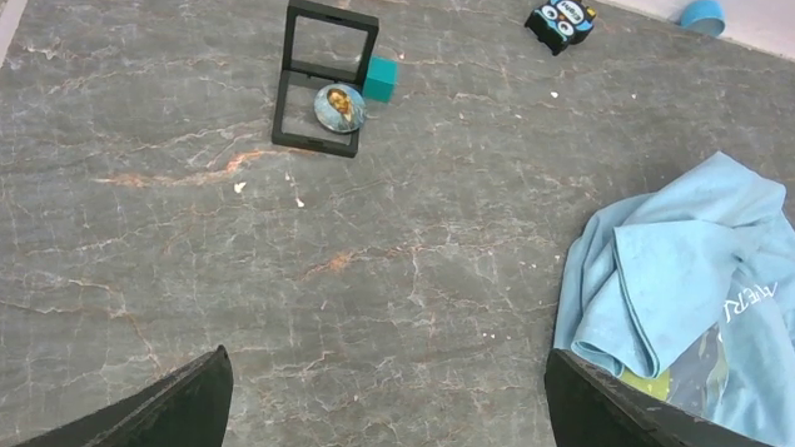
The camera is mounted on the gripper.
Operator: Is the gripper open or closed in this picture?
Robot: The gripper is open.
Operator: find the forward offset of the teal cube at <381, 78> from the fingertips along the tool axis
Robot: 35.3 centimeters.
Operator: By how much, and which way, is the teal cube at <381, 78> off to the side of the gripper?
Robot: 0.8 centimeters left.
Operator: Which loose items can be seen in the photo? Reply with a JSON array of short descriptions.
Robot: ["black double frame", "round object with a picture on it", "teal cube", "black toy with a big-eyed face", "blue cup-like object", "light blue garment with white lettering"]
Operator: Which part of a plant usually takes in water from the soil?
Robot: The roots
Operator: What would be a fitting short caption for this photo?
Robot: Small items and clothing on a marbled surface
